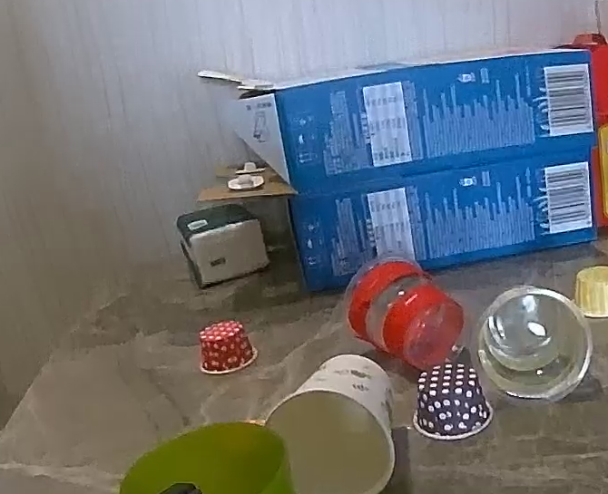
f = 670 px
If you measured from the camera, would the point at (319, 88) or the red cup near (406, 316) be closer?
red cup near (406, 316)
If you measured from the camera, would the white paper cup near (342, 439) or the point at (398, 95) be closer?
white paper cup near (342, 439)
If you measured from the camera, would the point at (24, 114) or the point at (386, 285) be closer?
point at (386, 285)
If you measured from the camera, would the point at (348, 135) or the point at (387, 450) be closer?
point at (387, 450)
